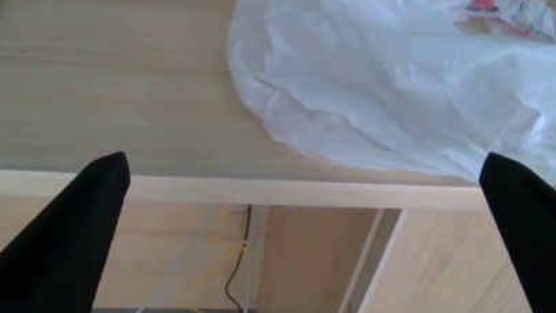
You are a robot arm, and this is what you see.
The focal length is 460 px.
Which of the counter @ 81,79 and the shopping bag @ 414,52 is the camera farther from?
a: the shopping bag
b: the counter
b
Straight-line distance, the shopping bag @ 414,52 to the counter @ 81,79?
a: 357 mm
b: 103 mm
c: 156 mm
d: 236 mm
d
How far would I have to move to get from the spot at 528,9 to the spot at 170,20 in a straight line?
a: 314 mm
b: 1173 mm
c: 607 mm
a
How far back from the lens is the spot at 496,128?
a: 442 mm
b: 234 mm
c: 836 mm
b
Camera-wise, the spot at 463,59 or the spot at 528,9, which is closer?
a: the spot at 463,59
b: the spot at 528,9
a
